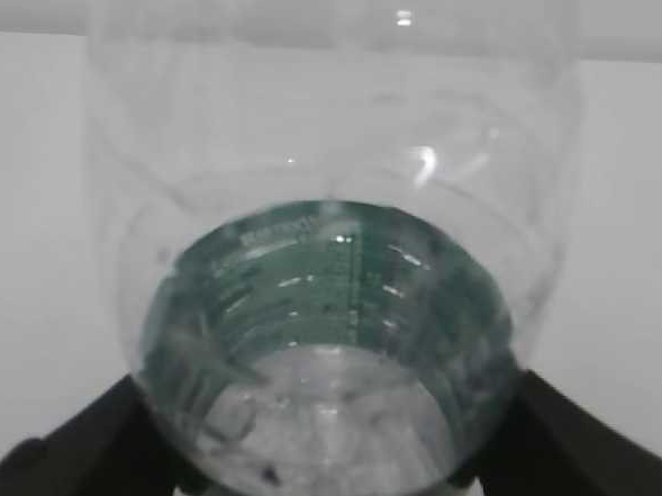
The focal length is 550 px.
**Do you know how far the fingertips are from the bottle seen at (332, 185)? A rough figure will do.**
It's 6 in.

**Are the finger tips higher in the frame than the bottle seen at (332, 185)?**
No.

